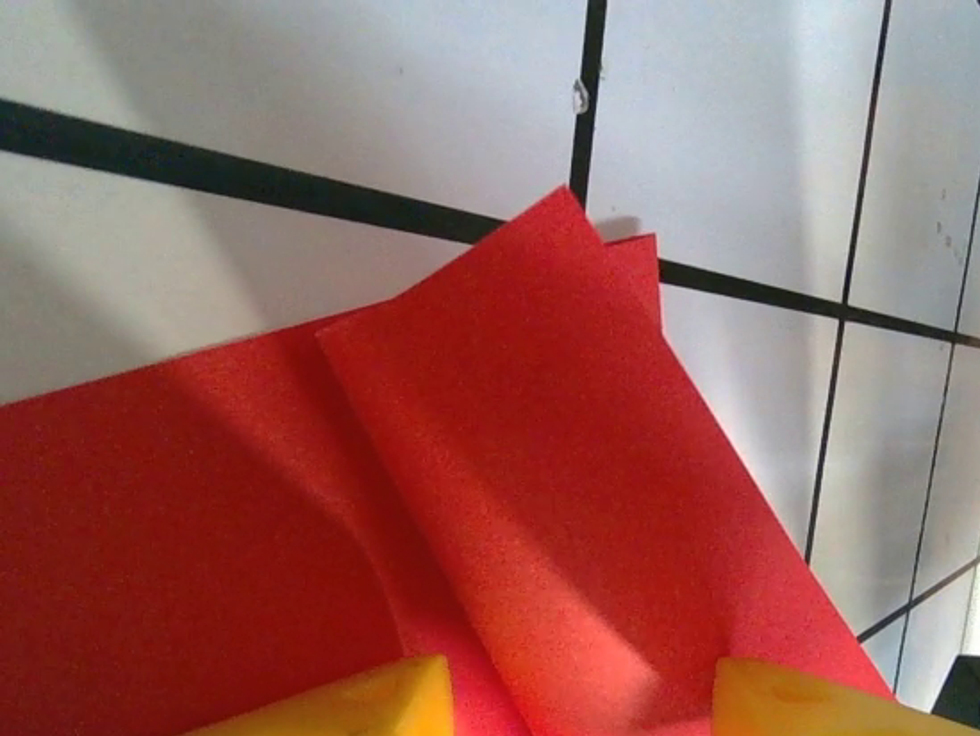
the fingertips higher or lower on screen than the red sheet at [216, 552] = lower
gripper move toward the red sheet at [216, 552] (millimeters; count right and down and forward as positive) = -37, -29, -10
